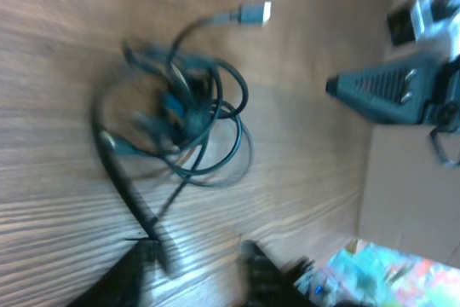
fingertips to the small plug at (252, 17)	0.34 meters
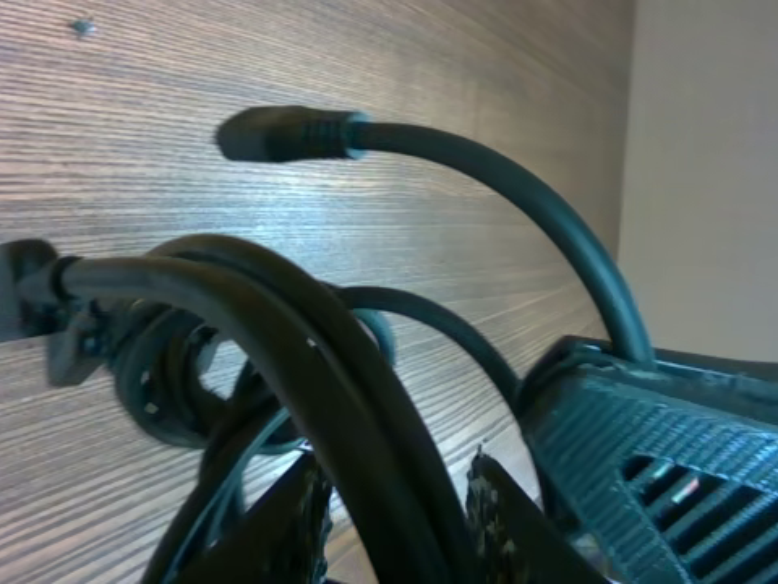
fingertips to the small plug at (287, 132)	0.08 meters
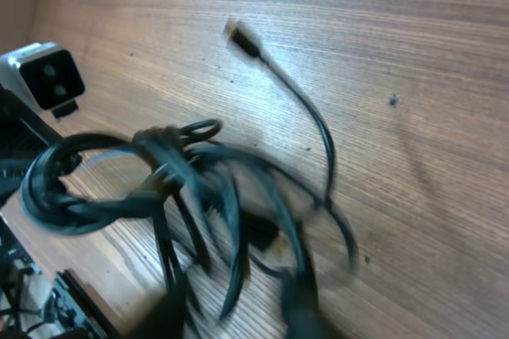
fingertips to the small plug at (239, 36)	0.33 meters
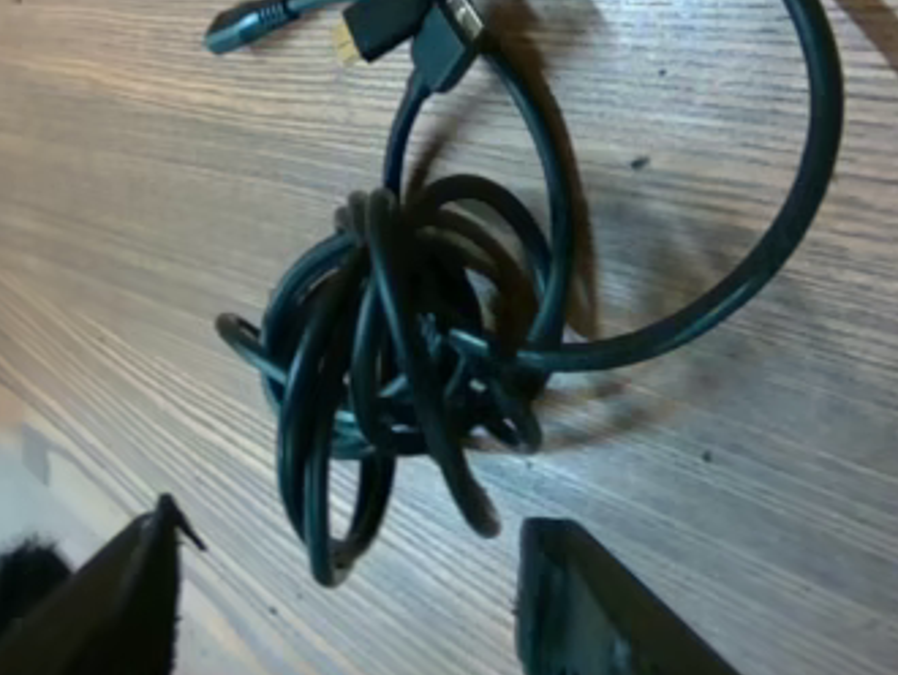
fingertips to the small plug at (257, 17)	0.22 meters
